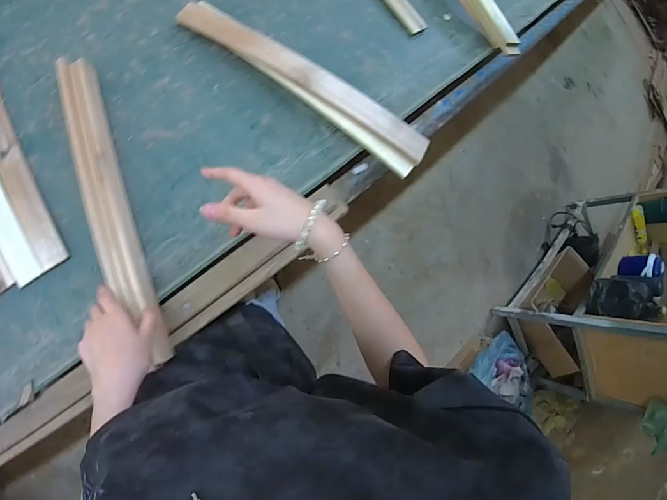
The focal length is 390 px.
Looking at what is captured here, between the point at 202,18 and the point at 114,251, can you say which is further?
the point at 202,18

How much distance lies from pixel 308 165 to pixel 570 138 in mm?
2180

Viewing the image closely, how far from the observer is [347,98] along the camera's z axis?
0.53 m

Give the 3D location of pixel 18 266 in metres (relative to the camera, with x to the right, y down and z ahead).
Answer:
(-0.416, 0.025, 0.400)

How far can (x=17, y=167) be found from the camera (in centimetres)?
40.2

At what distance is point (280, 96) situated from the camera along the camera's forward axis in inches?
21.89

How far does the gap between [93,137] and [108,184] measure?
7.0 cm

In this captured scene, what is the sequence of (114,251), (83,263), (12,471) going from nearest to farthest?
(114,251), (83,263), (12,471)

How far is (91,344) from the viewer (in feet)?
1.06

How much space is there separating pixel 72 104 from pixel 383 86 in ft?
1.55

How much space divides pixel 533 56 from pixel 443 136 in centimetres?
107.2

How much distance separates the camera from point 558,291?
68.62 inches

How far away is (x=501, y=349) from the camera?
4.664 feet

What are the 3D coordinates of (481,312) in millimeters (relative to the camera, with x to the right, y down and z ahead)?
(677, 271, 1666)

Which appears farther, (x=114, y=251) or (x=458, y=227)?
(x=458, y=227)

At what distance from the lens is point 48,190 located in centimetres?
42.8

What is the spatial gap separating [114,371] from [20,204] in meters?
0.30

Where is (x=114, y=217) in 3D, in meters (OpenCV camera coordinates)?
(-0.250, -0.038, 0.402)

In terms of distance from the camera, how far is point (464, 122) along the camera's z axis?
1.66 m

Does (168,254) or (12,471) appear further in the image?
(12,471)

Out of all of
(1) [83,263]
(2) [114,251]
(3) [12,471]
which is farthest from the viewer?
(3) [12,471]

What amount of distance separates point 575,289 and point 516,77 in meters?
1.13

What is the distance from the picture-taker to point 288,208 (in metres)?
0.35
